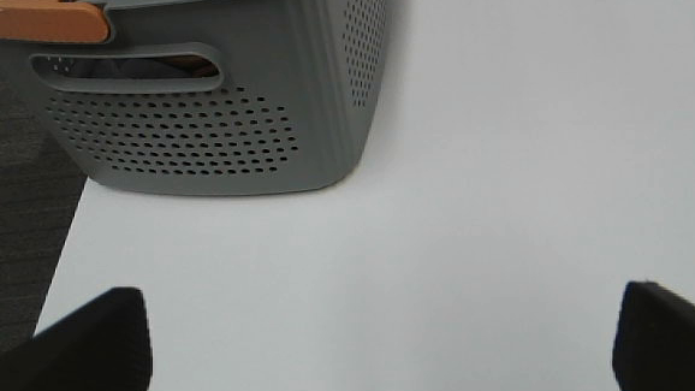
I'm the arm. In my wrist camera, how far is the orange-brown handle at (54,19) above or below where I'm pointing? A rough figure will do.
Answer:
Up by 3 cm.
Looking at this frame, should the TCP go left to align with the orange-brown handle at (54,19)?
Answer:
Yes.
Horizontal alignment with the grey perforated basket at (239,126) requires moving which way, left or right?
Answer:
Left.
